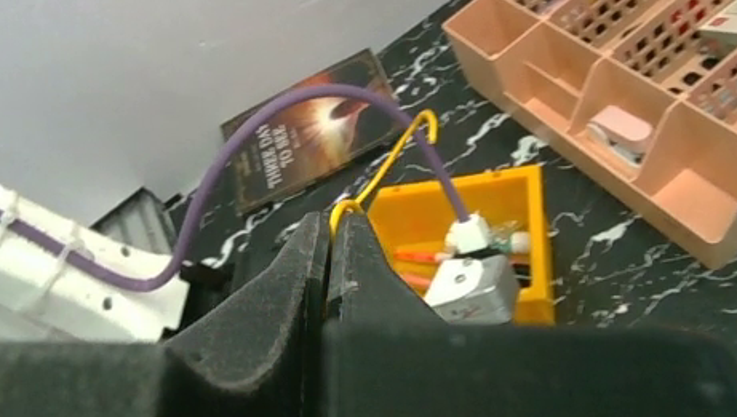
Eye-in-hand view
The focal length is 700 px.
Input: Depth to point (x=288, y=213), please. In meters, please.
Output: 0.750 meters from the camera.
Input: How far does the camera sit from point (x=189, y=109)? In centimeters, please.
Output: Depth: 81.9 centimeters.
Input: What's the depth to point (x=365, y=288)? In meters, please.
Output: Close to 0.098 meters.
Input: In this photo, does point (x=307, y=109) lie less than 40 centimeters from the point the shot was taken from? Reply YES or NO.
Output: NO.
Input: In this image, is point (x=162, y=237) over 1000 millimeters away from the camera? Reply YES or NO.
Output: NO.
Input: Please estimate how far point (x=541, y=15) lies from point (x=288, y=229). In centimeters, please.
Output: Best guess: 34.4 centimeters.
